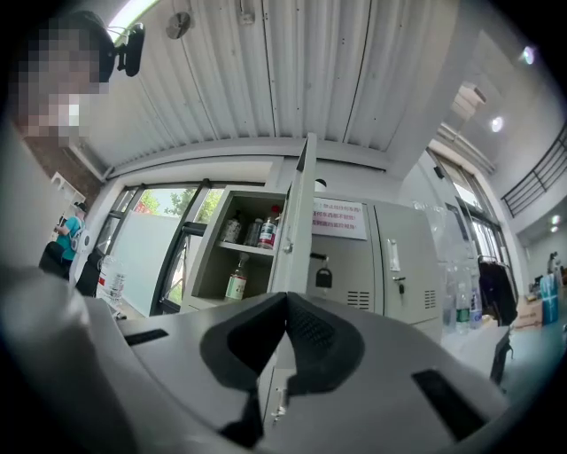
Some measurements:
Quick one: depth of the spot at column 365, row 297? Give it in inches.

Roughly 12.7in.

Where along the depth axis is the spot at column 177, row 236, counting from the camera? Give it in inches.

I'd estimate 47.2in.

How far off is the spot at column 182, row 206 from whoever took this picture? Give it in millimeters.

Approximately 1512mm.

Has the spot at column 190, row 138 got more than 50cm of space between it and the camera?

Yes.

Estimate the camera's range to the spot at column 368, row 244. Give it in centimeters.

It's 39.3cm away.

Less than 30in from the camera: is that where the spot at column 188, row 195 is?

No.

